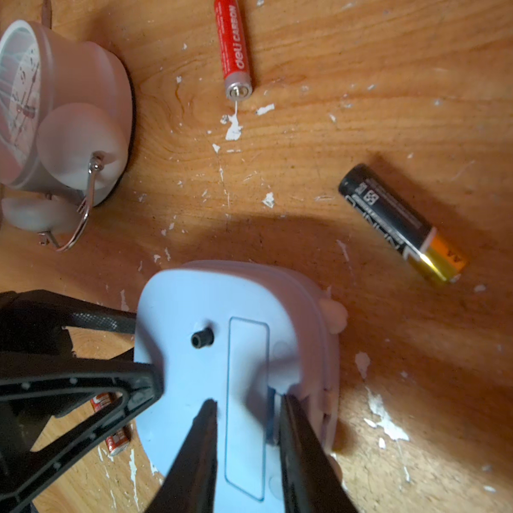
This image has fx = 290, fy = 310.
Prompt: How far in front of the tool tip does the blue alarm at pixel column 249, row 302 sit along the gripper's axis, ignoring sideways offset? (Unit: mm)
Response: Approx. 22 millimeters

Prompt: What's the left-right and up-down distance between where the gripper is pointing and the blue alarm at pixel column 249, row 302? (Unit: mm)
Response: Left: 2 millimeters, up: 26 millimeters

